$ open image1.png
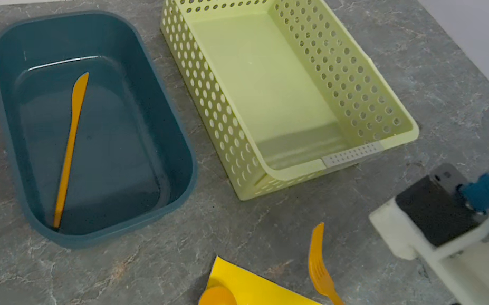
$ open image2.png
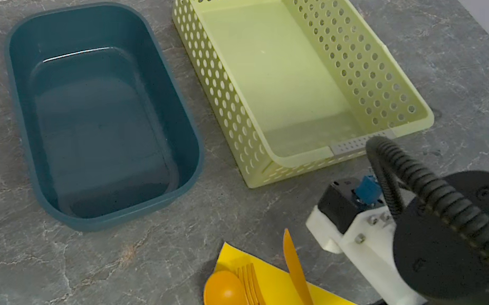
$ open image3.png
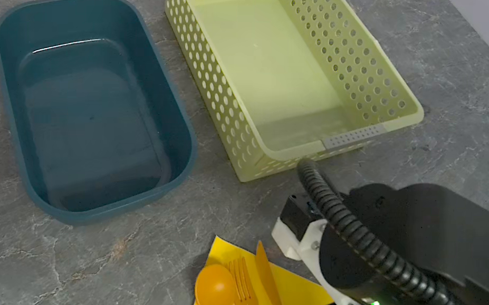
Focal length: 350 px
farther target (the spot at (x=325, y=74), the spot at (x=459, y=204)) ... spot at (x=325, y=74)
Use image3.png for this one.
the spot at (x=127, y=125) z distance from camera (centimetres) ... 39
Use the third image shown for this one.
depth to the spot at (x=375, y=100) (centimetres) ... 49
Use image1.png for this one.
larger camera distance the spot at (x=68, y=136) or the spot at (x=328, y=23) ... spot at (x=328, y=23)
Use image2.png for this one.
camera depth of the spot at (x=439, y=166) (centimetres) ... 54
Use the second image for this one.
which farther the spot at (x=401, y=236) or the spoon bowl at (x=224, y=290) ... spoon bowl at (x=224, y=290)
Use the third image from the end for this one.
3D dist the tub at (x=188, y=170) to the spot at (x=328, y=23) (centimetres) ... 30
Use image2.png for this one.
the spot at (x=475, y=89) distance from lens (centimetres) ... 64
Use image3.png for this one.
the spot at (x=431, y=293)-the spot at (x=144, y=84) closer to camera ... spot at (x=431, y=293)
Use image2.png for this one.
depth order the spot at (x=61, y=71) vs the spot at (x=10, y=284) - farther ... spot at (x=61, y=71)
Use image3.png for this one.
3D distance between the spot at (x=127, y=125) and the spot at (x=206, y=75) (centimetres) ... 11
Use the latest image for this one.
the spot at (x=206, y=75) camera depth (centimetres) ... 42
